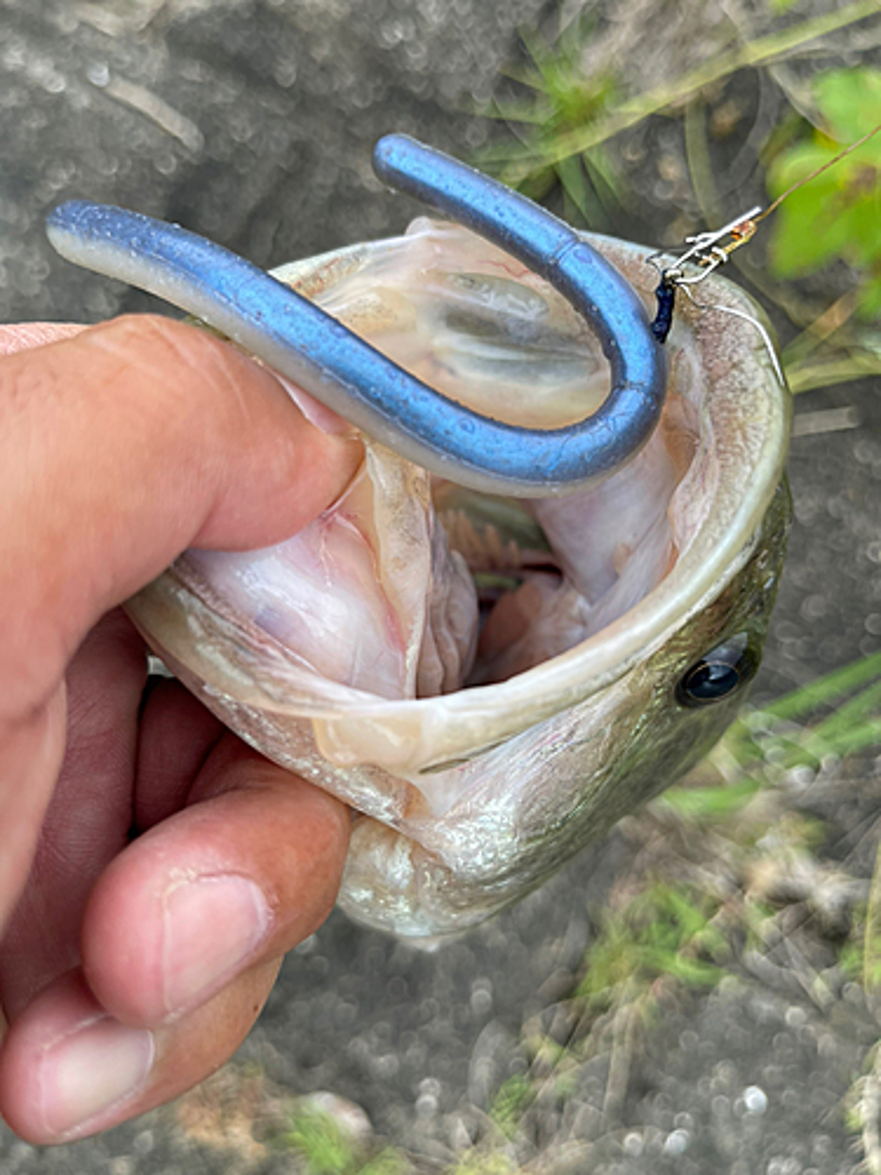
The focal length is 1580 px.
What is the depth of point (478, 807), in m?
0.215
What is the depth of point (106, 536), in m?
0.175
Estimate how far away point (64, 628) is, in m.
0.175
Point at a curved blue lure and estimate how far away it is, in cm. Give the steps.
Position in the image: (372, 370)
Opposite edges: (48, 229), (663, 398)
Apparent size = √((663 − 48)² + (398 − 229)²) = 638 px
Actual size ≈ 7.2 cm
Depth = focal length × actual size / apparent size = 1580 × 7.2 / 638 = 17.8 cm
